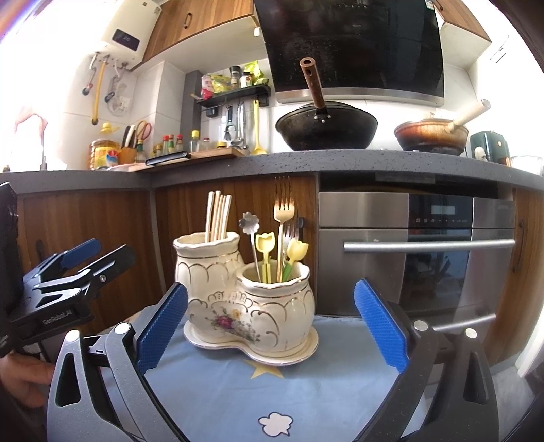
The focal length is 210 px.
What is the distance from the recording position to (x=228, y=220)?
496 mm

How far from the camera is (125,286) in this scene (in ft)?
1.477

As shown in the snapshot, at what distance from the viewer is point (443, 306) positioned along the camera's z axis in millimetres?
369

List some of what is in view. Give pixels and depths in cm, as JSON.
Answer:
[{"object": "gold fork", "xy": [283, 218], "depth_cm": 26.8}, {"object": "holder", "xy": [248, 306], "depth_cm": 20.0}]

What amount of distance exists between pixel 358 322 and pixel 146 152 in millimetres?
1088

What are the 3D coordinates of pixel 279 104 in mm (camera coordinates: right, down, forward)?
(36, -631, 970)

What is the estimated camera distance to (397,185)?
47.5 cm

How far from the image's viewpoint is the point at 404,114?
0.794m

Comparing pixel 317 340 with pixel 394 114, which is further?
pixel 394 114

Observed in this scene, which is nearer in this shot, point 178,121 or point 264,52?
point 264,52

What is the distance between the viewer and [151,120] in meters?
0.857

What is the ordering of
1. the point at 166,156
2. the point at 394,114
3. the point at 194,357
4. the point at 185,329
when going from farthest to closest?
the point at 394,114
the point at 166,156
the point at 185,329
the point at 194,357

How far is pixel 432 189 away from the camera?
0.384 m

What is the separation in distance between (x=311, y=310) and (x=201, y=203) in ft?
1.319

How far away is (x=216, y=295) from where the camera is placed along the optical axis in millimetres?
213

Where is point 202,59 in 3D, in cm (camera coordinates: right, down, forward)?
(-40.2, -95.7, 88.1)

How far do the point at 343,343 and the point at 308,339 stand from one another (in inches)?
2.21

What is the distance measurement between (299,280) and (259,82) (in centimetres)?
101.8
